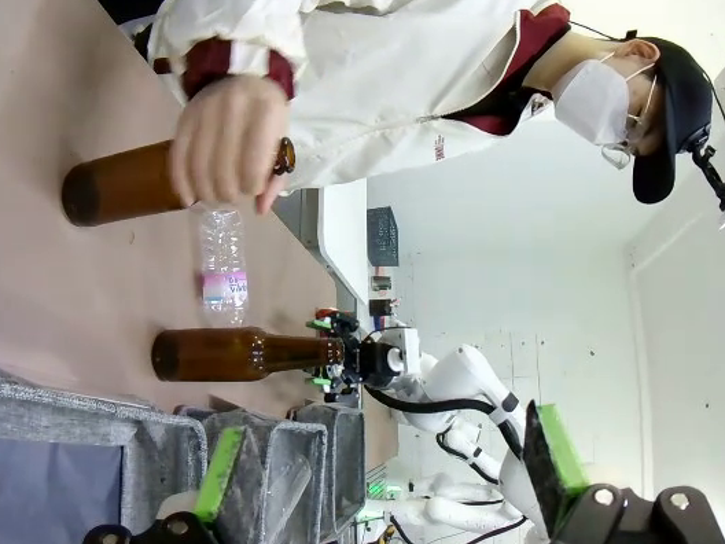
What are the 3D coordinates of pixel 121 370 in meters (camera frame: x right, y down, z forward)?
(-0.224, 0.088, 0.416)

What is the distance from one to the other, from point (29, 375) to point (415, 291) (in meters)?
3.63

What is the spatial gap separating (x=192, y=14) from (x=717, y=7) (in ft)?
6.85

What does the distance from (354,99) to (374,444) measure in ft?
6.11

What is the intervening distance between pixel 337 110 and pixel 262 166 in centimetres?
32.8

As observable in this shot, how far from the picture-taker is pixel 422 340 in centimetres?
375.9

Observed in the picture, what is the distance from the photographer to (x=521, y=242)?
3.60m

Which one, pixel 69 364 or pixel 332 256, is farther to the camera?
pixel 332 256

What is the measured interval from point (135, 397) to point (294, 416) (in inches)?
17.61

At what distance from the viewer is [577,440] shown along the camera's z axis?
10.684ft

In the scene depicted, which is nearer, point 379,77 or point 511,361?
point 379,77

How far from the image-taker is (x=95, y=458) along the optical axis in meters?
0.35

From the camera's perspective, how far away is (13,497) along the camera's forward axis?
0.832ft

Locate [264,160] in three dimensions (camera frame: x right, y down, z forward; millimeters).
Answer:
(-67, -77, 328)

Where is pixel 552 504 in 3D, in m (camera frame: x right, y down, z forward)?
(0.046, 0.056, 0.104)

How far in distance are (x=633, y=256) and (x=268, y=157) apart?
3.63 meters

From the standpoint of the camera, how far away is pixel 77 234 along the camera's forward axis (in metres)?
0.37

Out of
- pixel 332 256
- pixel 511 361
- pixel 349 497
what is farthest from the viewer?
pixel 511 361

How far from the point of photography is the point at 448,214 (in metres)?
3.28

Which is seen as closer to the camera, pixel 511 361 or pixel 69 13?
pixel 69 13

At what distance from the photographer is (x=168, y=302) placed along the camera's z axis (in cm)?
50.7

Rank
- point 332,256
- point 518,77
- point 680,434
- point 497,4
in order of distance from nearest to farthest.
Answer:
point 497,4 → point 518,77 → point 332,256 → point 680,434

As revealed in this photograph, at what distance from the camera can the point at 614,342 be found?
334.2 cm
